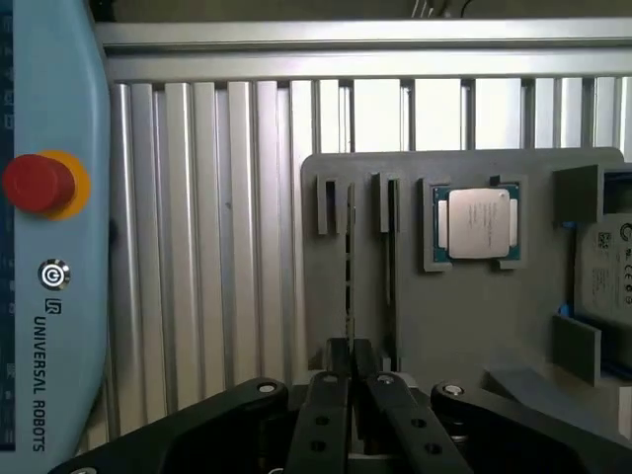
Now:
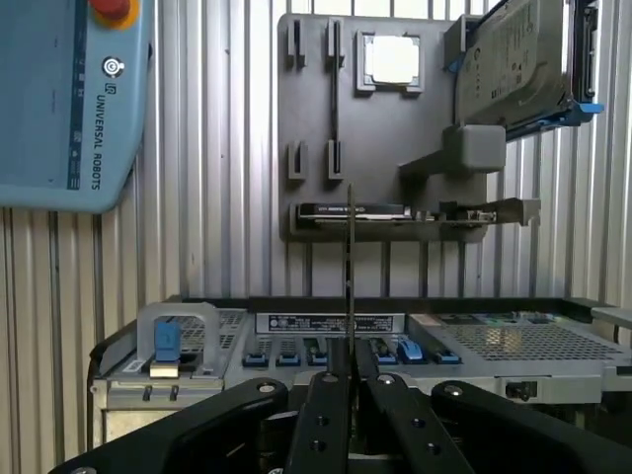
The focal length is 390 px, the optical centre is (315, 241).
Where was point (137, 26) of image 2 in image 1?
[89, 209]
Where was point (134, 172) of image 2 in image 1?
[104, 386]
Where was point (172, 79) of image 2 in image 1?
[152, 254]
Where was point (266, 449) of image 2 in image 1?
on the gripper
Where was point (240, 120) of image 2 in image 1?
[250, 309]
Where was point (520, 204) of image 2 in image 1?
out of view
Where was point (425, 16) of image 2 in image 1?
[522, 141]
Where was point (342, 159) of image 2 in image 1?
[400, 369]
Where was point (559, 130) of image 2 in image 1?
out of view
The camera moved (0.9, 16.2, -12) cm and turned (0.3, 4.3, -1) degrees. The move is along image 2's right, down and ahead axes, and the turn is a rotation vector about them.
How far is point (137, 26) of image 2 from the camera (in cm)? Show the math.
Same point in image 1: (89, 209)
Lens distortion: small
Without the rotation = (89, 209) rotated by (-0.3, -4.3, 1) degrees = (49, 205)
Disparity in y = 205 - 26 = 179 px
Pixels from centre = 205 - 241 = -36 px
Depth = (focal length × move down - pixels from centre × move ahead) / disparity = (390 × 16.2 - (-36) × (-12)) / 179 = (6318 - 432) / 179 = 5886 / 179 = 32.9 cm
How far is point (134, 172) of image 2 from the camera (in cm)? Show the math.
Same point in image 1: (104, 386)
Lens distortion: small
Without the rotation = (104, 386) rotated by (-0.3, -4.3, 1) degrees = (61, 391)
Disparity in y = 391 - 172 = 219 px
Pixels from centre = 391 - 241 = 150 px
Depth = (focal length × move down - pixels from centre × move ahead) / disparity = (390 × 16.2 - 150 × (-12)) / 219 = (6318 - (-1800)) / 219 = 8118 / 219 = 37.1 cm
